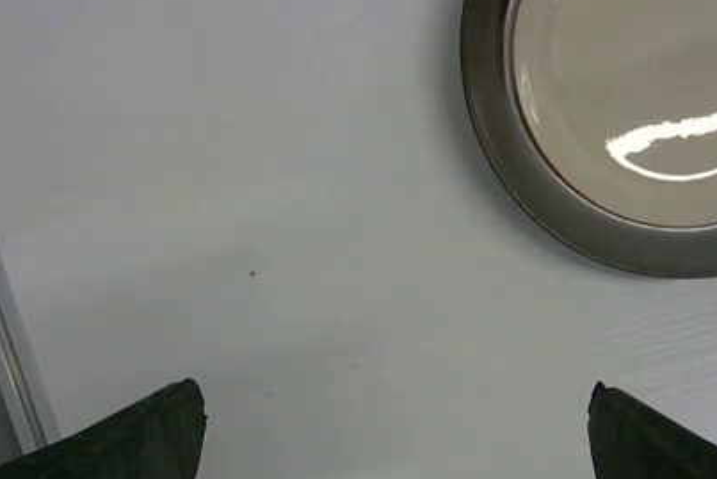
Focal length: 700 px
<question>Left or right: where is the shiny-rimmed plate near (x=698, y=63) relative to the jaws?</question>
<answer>right</answer>
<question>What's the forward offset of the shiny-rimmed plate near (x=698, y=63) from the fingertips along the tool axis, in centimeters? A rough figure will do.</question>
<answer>25</answer>
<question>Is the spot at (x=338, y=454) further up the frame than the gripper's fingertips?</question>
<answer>no</answer>
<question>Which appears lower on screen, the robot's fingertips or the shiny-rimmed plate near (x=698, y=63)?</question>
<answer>the robot's fingertips</answer>
